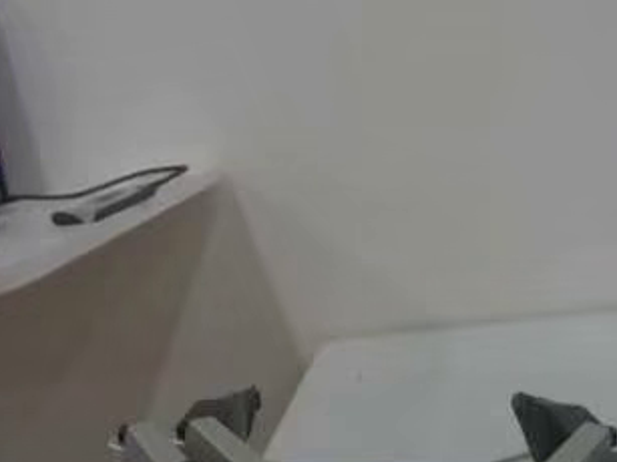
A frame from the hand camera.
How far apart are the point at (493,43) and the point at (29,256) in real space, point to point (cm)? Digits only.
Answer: 44.6
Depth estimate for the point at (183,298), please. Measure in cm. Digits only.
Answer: 76.4
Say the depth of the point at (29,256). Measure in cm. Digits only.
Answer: 40.6
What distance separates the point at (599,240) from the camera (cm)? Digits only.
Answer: 63.5
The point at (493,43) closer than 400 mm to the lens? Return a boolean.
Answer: False
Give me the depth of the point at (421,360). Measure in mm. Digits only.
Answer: 630
